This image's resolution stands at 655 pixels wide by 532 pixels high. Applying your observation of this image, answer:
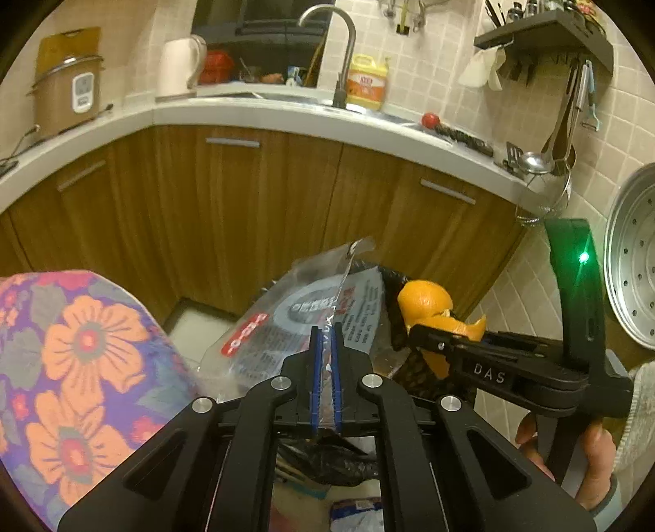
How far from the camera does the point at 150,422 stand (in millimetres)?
105

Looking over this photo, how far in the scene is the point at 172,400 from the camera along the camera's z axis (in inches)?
5.05

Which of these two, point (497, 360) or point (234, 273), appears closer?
point (497, 360)

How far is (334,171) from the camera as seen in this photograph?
51.1 centimetres

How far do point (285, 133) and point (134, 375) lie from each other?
1.643ft

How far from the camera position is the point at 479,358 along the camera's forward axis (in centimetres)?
10.8

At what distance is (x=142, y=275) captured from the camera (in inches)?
24.94

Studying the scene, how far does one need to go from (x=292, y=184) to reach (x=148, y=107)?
1.543 feet

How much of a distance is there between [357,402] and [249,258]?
26.97 inches

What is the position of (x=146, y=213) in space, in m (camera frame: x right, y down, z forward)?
(-0.534, -0.168, 0.587)

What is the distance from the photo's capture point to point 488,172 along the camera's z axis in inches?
16.84

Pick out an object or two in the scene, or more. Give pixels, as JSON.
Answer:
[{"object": "clear plastic wrapper", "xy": [303, 319]}, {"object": "floral cushion", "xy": [82, 368]}]

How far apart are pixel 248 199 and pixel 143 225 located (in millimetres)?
350

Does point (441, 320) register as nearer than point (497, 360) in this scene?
No

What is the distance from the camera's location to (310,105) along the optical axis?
493 mm

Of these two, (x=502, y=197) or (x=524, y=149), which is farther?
(x=524, y=149)

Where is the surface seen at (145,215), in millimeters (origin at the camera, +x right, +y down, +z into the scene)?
(-535, -163, 583)

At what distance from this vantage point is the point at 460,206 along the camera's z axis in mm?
506
